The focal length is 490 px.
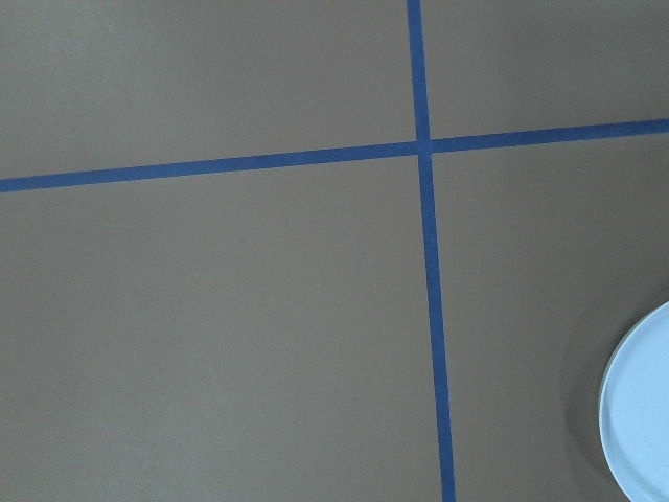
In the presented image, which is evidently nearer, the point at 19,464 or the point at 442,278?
the point at 442,278

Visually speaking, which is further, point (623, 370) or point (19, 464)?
point (19, 464)

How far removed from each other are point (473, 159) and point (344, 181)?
0.312 feet

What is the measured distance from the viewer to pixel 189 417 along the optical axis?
0.379 m

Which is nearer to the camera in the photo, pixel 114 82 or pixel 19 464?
pixel 114 82

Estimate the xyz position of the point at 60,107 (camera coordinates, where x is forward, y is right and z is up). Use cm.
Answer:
(37.2, -21.1, 11.2)

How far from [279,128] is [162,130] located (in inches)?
3.53

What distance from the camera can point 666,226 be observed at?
1.139 ft

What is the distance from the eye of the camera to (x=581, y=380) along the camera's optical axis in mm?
357

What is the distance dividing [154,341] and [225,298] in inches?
2.61

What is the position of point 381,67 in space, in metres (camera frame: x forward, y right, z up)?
(0.354, 0.034, 0.136)

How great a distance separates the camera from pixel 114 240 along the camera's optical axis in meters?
0.375

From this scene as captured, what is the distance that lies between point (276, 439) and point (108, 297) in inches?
6.75

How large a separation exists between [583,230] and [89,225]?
1.219ft

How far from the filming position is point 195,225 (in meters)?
0.370

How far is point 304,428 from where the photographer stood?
0.373 metres

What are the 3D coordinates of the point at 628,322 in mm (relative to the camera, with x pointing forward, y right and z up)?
(352, 214, -51)

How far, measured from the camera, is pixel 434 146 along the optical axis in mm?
355

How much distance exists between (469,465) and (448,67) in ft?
0.972

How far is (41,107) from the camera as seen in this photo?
0.373m

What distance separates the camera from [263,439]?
376 mm
